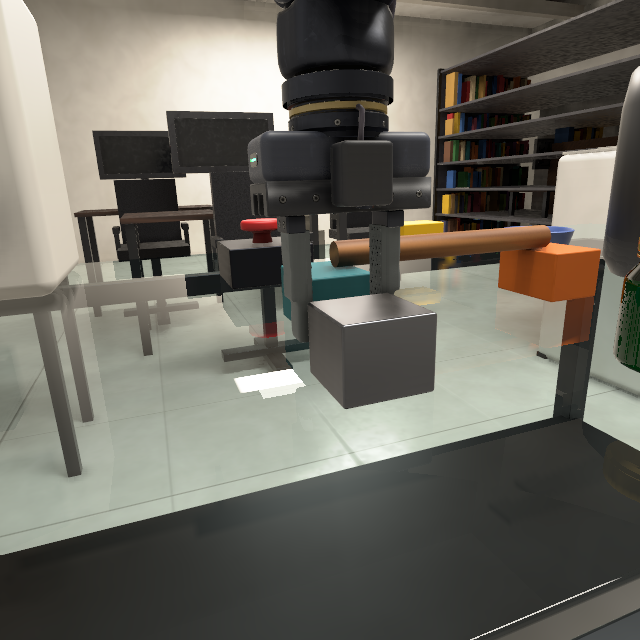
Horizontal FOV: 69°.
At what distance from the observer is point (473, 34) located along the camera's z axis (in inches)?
279.12

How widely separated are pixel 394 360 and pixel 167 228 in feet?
10.906

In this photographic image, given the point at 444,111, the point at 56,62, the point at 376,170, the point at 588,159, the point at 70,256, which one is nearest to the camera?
the point at 376,170

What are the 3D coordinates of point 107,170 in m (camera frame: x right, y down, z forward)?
(-1.668, -1.173, 3.626)

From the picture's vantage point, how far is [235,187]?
229.6cm

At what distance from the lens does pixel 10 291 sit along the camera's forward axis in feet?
1.810

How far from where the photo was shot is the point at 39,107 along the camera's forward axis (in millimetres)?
613

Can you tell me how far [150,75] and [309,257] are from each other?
658.3 centimetres

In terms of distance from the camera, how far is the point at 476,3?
5.878 m

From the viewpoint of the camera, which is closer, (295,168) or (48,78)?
(295,168)

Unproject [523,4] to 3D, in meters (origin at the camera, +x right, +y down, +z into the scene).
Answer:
(2.689, -4.168, 6.104)

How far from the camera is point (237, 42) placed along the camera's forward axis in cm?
600.3

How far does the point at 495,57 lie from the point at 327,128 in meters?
6.434

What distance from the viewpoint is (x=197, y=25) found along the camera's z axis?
5800 millimetres

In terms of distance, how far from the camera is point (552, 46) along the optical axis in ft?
16.911

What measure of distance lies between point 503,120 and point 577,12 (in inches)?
70.00

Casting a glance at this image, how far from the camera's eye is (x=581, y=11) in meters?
6.430

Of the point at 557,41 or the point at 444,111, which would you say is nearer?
the point at 557,41

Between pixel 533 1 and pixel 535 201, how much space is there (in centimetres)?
260.0

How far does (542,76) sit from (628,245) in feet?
27.524

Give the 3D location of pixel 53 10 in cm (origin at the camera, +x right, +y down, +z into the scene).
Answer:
(-304.2, -353.3, 527.4)

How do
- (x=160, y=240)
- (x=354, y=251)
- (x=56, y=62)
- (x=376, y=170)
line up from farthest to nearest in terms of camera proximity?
(x=56, y=62) → (x=160, y=240) → (x=354, y=251) → (x=376, y=170)

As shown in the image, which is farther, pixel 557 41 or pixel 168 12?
pixel 168 12
